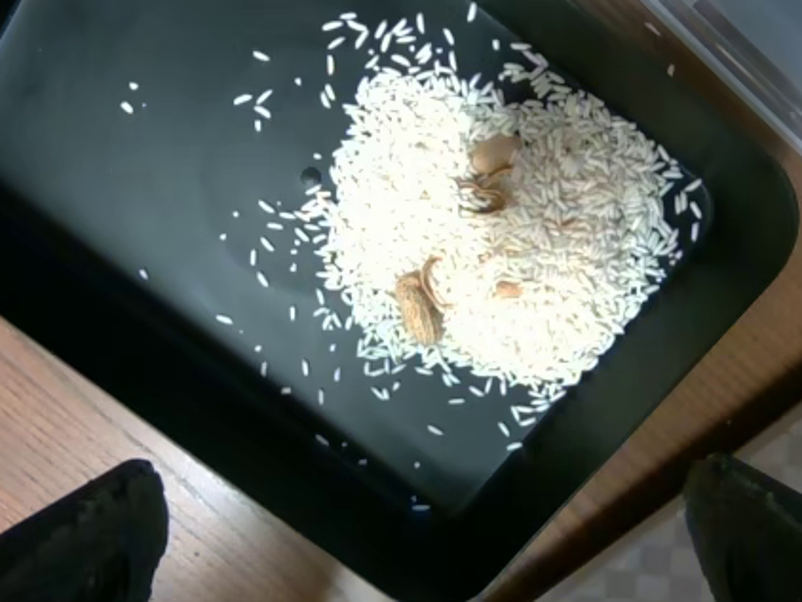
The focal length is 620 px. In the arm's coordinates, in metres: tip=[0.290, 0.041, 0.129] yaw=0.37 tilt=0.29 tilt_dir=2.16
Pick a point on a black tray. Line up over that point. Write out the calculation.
Black tray: at (59, 194)
Where the gripper would land: (442, 302)
Gap right in the picture ≈ -0.150 m
Gap up in the picture ≈ 0.037 m
Picture right, in the arm's axes = (cos(yaw), sin(yaw)) = (cos(0.37), sin(0.37)) = (0.932, 0.362)
Picture up, in the arm's axes = (-sin(yaw), cos(yaw)) = (-0.362, 0.932)
Move = gap right × picture right + gap up × picture up = -0.150 × (0.932, 0.362) + 0.037 × (-0.362, 0.932) = (-0.153, -0.020) m
Goal = tip + move = (0.290, 0.041) + (-0.153, -0.020) = (0.137, 0.021) m
Distance to move = √((-0.153)² + (-0.020)²) = 0.154 m
Lined up before the move (within 0.02 m)? 0.154 ≥ 0.02, so no
